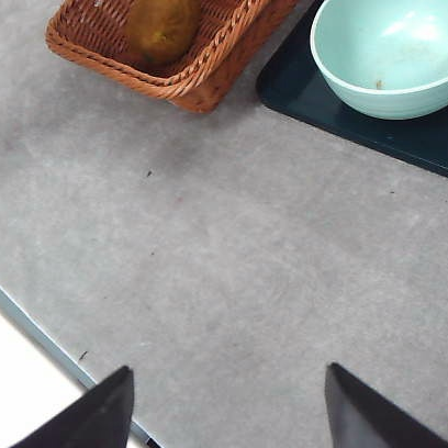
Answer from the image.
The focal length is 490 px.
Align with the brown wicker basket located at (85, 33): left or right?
left

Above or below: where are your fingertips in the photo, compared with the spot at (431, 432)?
above

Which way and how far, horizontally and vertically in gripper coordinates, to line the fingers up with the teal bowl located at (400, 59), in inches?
right by 5.0 and up by 3.1

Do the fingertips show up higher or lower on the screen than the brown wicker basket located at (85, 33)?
lower

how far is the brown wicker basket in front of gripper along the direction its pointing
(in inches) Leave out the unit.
16.2

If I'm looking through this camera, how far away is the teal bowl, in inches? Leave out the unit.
14.5

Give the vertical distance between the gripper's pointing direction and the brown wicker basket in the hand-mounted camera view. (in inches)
up by 4.1

